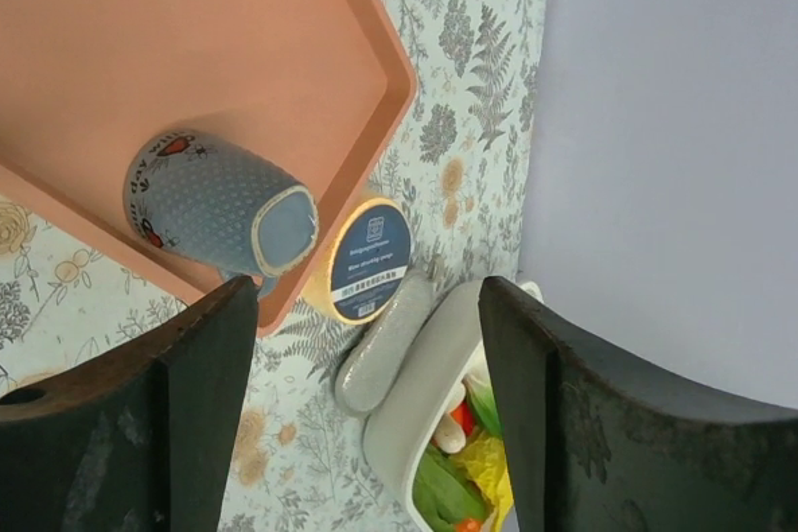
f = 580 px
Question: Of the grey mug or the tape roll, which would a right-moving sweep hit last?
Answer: the tape roll

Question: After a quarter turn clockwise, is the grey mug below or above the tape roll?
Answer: above

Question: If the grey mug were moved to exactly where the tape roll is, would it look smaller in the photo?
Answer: yes

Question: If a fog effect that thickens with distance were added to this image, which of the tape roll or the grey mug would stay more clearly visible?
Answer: the grey mug

